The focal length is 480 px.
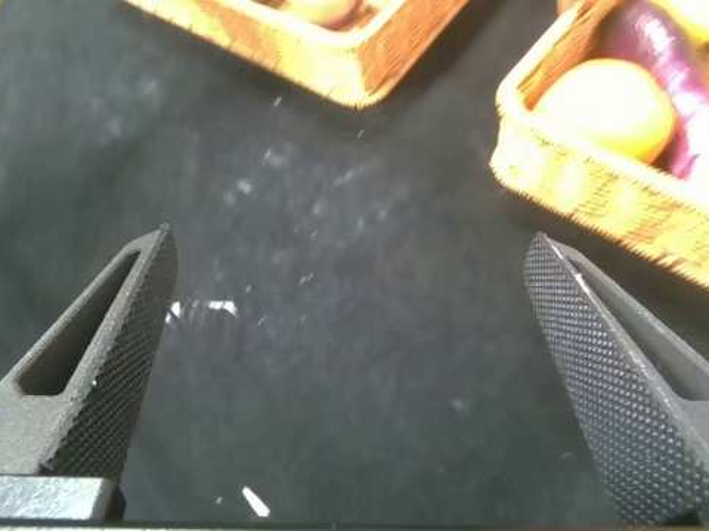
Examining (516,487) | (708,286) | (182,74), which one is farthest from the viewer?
(182,74)

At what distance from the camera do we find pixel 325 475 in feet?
0.94

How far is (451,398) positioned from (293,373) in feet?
0.33

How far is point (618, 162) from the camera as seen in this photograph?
0.861 feet

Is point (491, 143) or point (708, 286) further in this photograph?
point (491, 143)

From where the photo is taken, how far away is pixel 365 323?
32.1 centimetres

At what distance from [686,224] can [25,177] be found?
537mm

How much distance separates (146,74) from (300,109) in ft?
0.62

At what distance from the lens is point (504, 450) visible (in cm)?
27.3

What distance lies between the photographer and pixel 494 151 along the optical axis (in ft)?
1.18

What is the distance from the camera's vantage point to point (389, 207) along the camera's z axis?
1.167ft

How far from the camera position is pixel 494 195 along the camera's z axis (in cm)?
34.4

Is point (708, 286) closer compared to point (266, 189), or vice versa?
point (708, 286)

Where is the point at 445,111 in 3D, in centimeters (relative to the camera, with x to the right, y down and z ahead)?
(7.0, -12.1, 38.3)

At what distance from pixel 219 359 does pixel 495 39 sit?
1.105ft

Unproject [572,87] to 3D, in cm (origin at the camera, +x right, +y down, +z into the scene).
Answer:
(12.4, -10.2, 28.5)

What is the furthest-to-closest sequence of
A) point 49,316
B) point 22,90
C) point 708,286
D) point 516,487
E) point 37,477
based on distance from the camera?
point 22,90, point 49,316, point 708,286, point 516,487, point 37,477

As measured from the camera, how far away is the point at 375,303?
32.6cm

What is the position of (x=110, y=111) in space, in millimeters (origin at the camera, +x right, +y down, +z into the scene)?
(-247, -156, 465)

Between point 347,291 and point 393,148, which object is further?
point 393,148

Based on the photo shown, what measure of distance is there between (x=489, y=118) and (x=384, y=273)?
0.15 metres

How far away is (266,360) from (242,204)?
133 mm

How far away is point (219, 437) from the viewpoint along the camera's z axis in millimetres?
307
